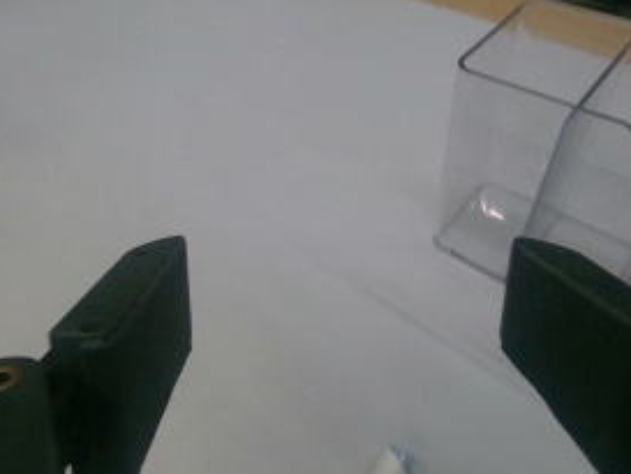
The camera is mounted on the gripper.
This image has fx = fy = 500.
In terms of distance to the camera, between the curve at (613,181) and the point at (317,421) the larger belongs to the point at (317,421).
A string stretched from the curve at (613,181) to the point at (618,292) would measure 4.3 inches.
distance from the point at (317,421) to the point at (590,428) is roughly 5.5 inches
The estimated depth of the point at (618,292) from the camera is 3.1 inches.
